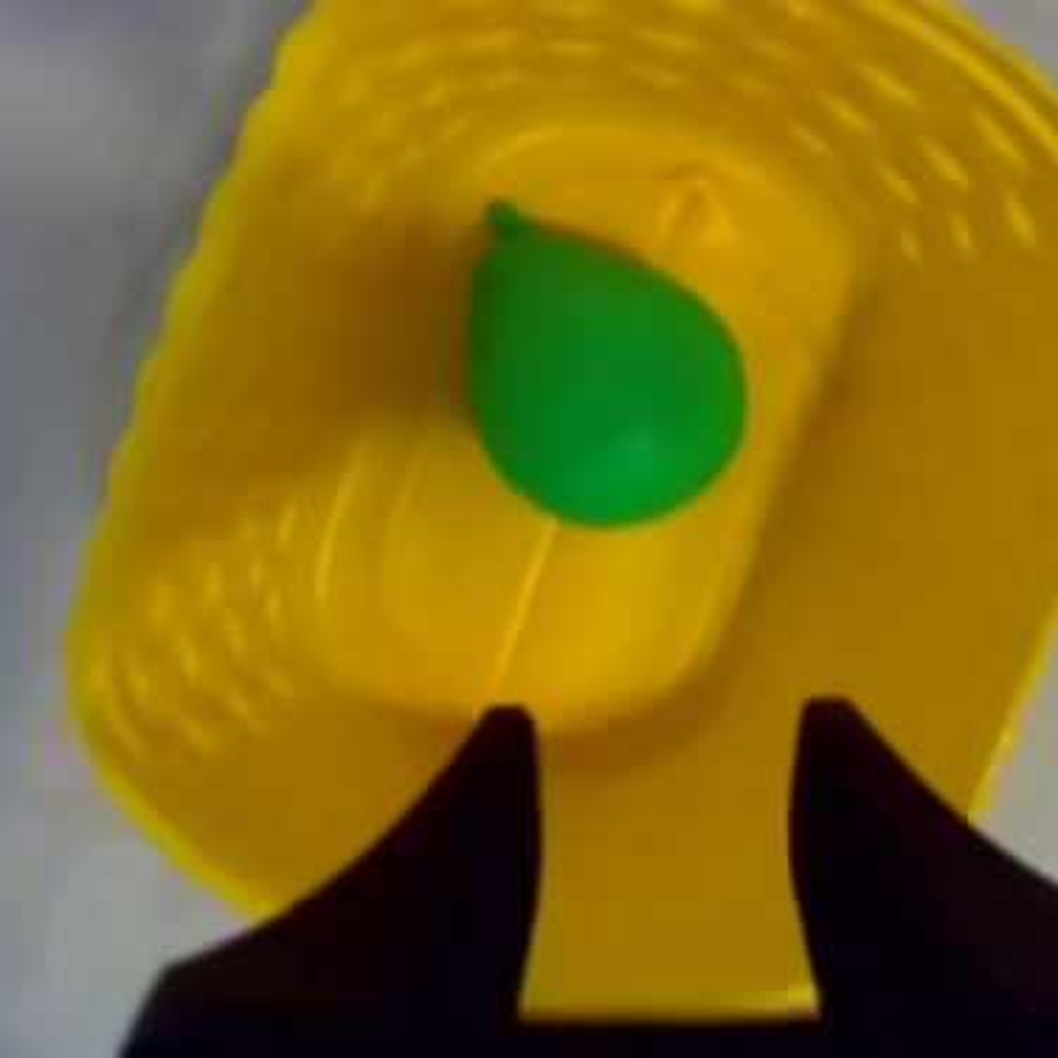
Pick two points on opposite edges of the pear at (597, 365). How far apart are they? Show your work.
True size: about 6.3 cm
Opposite edges: (539, 504), (641, 263)
Size in pixels = sqrt((641 - 539)^2 + (504 - 263)^2) = 262 px
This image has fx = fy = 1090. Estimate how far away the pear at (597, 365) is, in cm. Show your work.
Distance from the camera = focal length * true size / size in pixels = 1090 * 6.3 / 262 = 26.2 cm
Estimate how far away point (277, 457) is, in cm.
25.3
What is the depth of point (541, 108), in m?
0.270
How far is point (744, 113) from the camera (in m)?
0.268
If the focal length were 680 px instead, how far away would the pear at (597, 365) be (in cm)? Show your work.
Distance from the camera = focal length * true size / size in pixels = 680 * 6.3 / 262 = 16.4 cm
